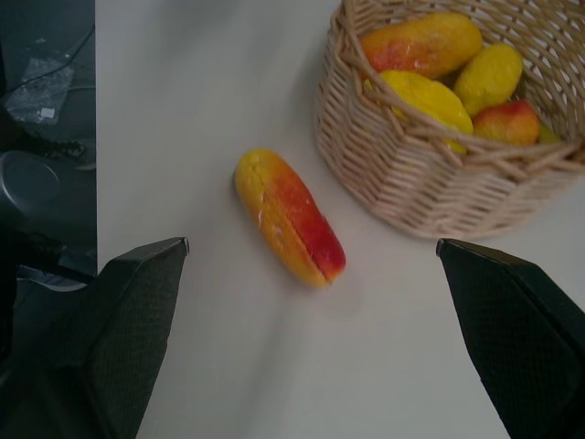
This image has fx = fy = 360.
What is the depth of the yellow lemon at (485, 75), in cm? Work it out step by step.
Physical size: about 4.1 cm
Edges: (471, 60), (508, 98)
Apparent size = sqrt((508 - 471)^2 + (98 - 60)^2) = 53 px
Depth = focal length * physical size / apparent size = 360 * 4.1 / 53 = 27.8 cm
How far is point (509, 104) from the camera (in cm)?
26.3
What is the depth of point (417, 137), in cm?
18.9
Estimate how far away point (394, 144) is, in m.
0.20
